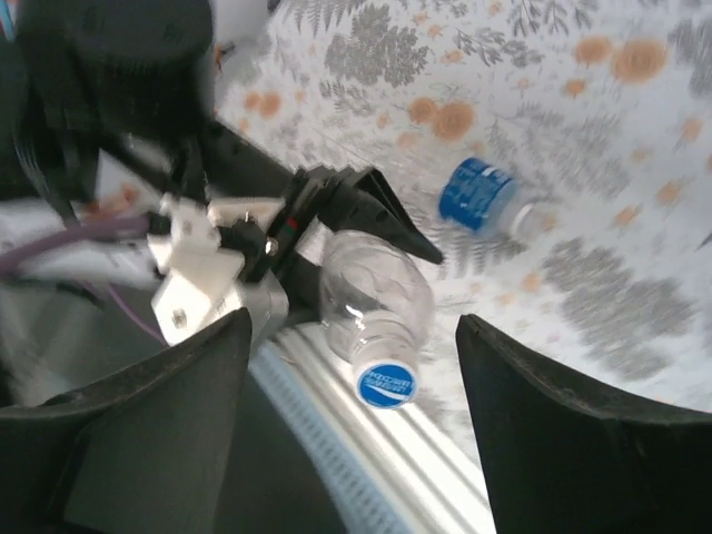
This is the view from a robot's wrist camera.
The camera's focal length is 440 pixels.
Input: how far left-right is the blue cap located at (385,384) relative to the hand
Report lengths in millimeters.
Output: 14 millimeters right
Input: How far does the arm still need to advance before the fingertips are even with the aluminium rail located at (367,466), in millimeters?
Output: approximately 53 millimeters
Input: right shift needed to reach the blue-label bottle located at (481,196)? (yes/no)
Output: yes
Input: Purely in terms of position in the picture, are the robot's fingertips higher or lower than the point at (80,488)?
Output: higher
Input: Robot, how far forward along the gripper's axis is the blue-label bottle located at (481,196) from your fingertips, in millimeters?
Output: approximately 211 millimeters
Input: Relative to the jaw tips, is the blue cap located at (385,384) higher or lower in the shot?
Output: lower
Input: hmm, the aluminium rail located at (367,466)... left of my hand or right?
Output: right
